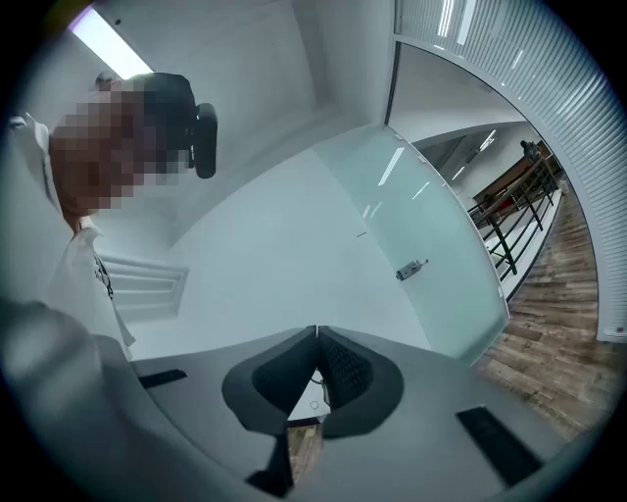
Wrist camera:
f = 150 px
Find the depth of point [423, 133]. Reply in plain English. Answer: 133.1 centimeters from the camera.
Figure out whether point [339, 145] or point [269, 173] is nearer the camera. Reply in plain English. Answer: Closer: point [339, 145]
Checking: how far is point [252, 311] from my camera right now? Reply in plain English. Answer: 104.0 centimeters, roughly.
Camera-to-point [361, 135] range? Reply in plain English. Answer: Estimated at 117.6 centimeters.
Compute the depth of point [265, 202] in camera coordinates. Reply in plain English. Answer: Close to 128.0 centimeters.
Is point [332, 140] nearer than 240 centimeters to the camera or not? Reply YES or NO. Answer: YES.
